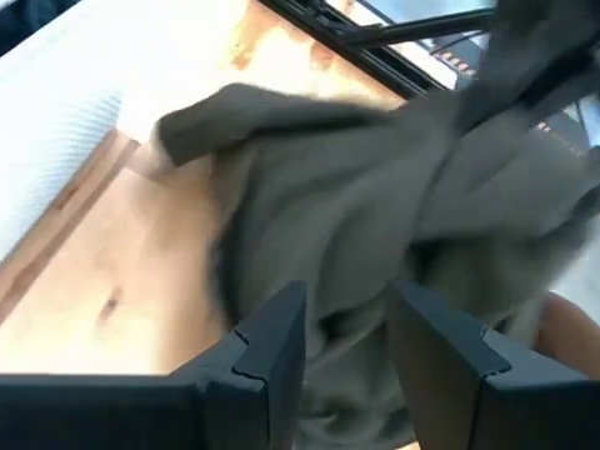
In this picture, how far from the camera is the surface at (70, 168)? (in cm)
The surface at (70, 168) sits about 30.5 centimeters away.

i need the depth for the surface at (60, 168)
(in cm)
Maybe 28.2 centimeters.

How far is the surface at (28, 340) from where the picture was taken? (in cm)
26.2 centimeters from the camera.

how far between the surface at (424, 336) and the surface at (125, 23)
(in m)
Looks like 0.251 meters.

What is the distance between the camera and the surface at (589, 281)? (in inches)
Its depth is about 75.5 inches.

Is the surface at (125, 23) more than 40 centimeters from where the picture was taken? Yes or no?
No

